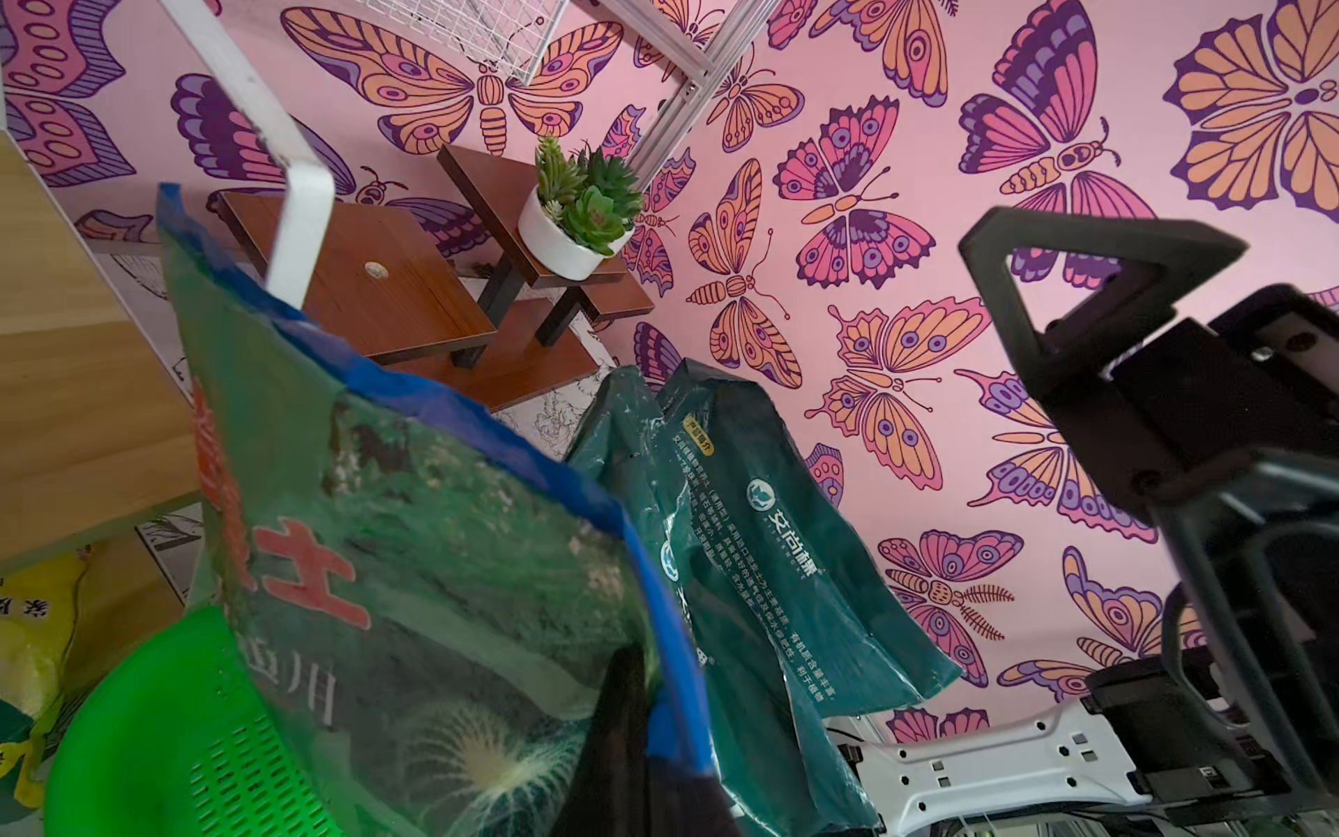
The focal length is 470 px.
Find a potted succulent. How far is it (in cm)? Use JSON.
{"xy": [583, 204], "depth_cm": 38.4}
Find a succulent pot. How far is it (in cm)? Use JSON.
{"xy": [560, 254], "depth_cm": 39.4}
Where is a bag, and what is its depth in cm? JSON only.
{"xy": [792, 614], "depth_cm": 28.0}
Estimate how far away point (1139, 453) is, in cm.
15.0
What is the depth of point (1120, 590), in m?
0.55
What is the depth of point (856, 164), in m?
0.62
